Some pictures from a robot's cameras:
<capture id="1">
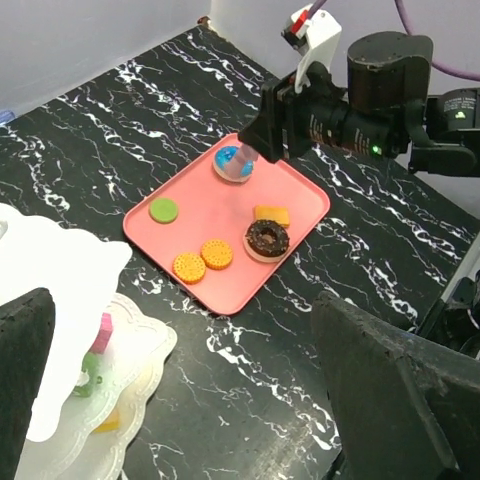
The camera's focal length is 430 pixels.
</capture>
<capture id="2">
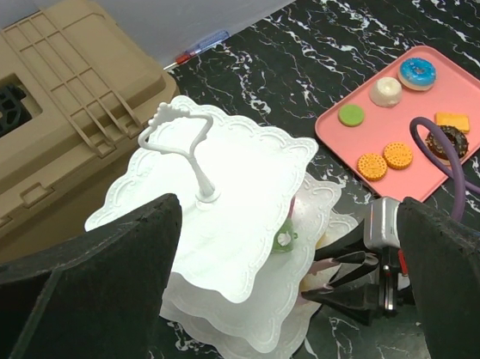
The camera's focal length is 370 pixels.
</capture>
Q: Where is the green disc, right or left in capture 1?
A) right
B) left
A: B) left
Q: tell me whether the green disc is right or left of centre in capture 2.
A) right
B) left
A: A) right
